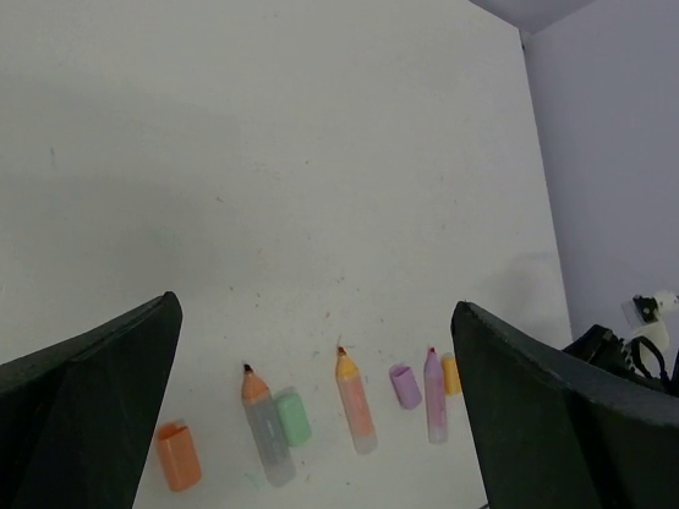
Q1. To reach the orange pen at (349, 375), which vertical direction in the picture must the orange cap at (178, 452) travel?
[A] up [B] down
A1. [A] up

Q2. Moving the orange cap at (178, 452) so it sits at the purple pen cap at (403, 377): farther from the camera, or closer to the camera?
[A] closer [B] farther
A2. [B] farther

Q3. To end up at the orange pen at (349, 375), should the orange cap at (178, 452) be nudged left or right?
[A] right [B] left
A3. [A] right

Q4. Please say whether the orange cap at (178, 452) is too wide for gripper fingers that open to 40 millimetres.
[A] Yes [B] No
A4. [B] No

Q5. Pretend the robot grabs the purple pen cap at (403, 377) and brings it to the orange cap at (178, 452). Does the gripper carry it left or right in the frame?
[A] right [B] left
A5. [B] left

